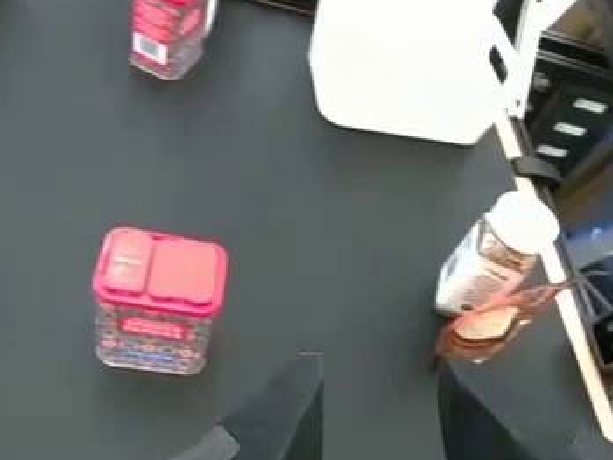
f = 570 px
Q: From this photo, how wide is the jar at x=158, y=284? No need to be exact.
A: 6cm.
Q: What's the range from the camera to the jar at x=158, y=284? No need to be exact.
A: 30cm.
